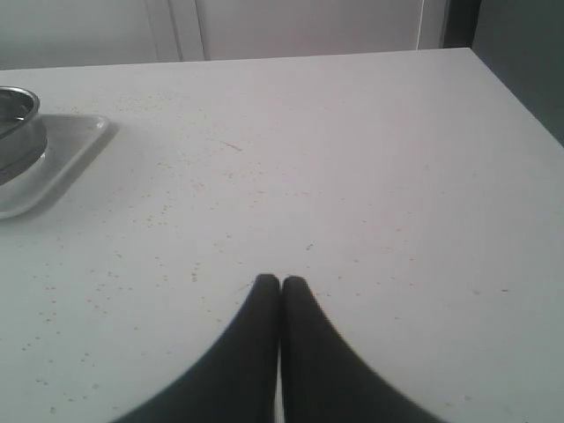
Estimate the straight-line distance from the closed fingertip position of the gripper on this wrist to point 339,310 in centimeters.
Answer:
18.6

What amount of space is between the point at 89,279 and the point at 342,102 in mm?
357

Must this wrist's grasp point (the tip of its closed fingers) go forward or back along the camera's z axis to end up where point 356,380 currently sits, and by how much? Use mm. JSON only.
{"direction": "back", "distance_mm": 51}

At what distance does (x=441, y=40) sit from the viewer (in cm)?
74.6

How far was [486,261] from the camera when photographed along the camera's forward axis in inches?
12.64

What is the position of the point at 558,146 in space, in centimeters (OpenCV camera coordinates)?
(27.5, -4.5, 43.5)

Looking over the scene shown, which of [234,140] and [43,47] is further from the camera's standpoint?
[43,47]

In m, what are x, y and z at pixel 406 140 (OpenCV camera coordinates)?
(0.134, -0.055, 0.464)

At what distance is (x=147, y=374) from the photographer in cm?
26.8

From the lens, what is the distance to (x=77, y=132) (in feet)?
1.721

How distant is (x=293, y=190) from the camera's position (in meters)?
0.406

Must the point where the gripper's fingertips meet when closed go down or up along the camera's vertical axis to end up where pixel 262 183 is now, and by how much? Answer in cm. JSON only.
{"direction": "up", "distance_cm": 4.0}

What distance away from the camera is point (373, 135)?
47.7cm

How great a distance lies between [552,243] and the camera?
33.1cm

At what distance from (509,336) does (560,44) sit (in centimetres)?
32.9

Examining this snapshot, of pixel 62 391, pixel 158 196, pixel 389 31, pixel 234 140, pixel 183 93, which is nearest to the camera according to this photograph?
pixel 62 391

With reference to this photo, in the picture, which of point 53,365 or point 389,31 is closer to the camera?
point 53,365

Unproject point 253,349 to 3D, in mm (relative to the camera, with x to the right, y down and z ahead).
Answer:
(-5, 28, 79)

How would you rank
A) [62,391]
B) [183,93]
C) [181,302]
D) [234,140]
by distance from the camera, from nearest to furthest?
[62,391], [181,302], [234,140], [183,93]

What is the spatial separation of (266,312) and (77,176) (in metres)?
0.415

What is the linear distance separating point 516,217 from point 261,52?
54.4 cm

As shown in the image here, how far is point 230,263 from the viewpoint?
33.7cm

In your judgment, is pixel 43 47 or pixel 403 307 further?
pixel 43 47

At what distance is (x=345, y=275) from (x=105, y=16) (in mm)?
652

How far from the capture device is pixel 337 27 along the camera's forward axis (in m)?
0.741

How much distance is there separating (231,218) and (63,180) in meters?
0.193

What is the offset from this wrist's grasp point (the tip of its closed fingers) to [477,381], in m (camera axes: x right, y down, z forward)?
(0.112, 0.076, 0.130)
